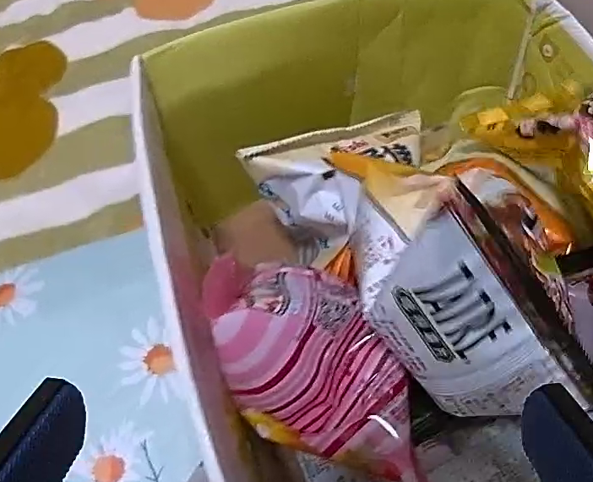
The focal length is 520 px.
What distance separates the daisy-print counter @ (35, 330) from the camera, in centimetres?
~30.4 centimetres
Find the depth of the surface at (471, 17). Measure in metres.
~0.286 metres
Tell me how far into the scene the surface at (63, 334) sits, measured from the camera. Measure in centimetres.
~30.3 centimetres
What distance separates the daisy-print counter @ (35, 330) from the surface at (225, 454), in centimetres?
~20.2 centimetres
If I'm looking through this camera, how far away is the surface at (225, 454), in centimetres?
~16.3 centimetres
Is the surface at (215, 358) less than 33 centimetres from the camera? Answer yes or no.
yes
